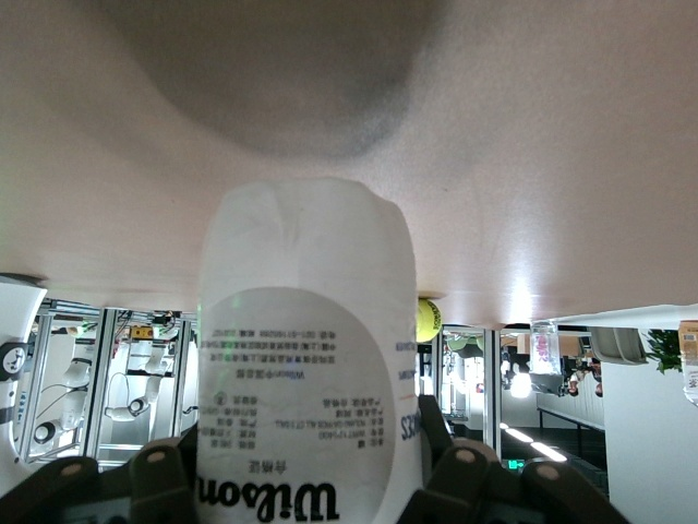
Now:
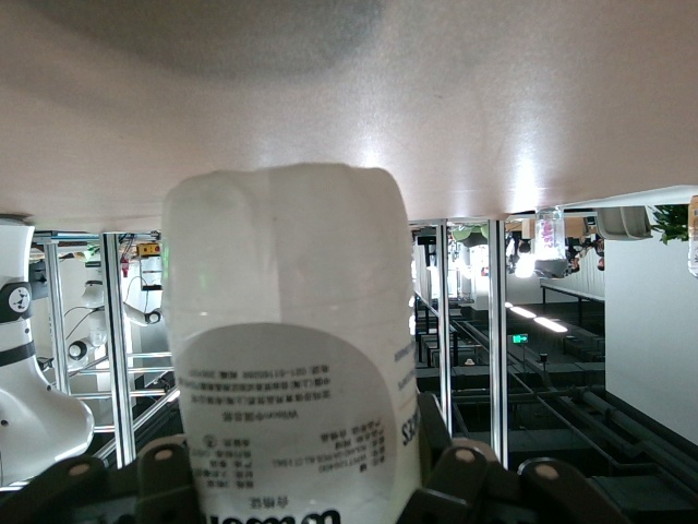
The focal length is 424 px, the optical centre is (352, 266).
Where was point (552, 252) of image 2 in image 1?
[547, 366]
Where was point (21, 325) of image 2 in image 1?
[7, 387]
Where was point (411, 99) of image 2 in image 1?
[422, 190]
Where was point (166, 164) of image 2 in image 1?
[198, 233]
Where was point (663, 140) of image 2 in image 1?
[638, 251]
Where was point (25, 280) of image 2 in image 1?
[24, 341]
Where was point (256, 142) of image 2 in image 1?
hidden
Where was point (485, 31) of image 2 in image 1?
[483, 137]
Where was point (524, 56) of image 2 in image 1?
[513, 160]
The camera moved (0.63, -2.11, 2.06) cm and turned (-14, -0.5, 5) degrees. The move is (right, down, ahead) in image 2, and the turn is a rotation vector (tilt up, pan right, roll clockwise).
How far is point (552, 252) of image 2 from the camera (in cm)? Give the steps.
In image 1: (547, 366)
Lens distortion: small
Without the rotation = (547, 366) rotated by (14, 0.5, -5) degrees = (551, 244)
Shift in y = 244 − 252 = -8 px, too small to triangulate
Depth by eye ≈ 116.3 cm
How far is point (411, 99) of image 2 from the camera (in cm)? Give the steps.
In image 1: (422, 190)
Lens distortion: small
Without the rotation = (422, 190) rotated by (14, 0.5, -5) degrees = (419, 69)
Shift in y = 69 − 99 = -30 px
Pixels from centre = 69 − 266 = -197 px
Depth = (focal length × move down − pixels from centre × move ahead) ÷ shift = (424 × (-2.11) − (-197) × 2.06) ÷ (-30) = (-894.64 − (-405.82)) ÷ (-30) = -488.82 ÷ (-30) = 16.3 cm
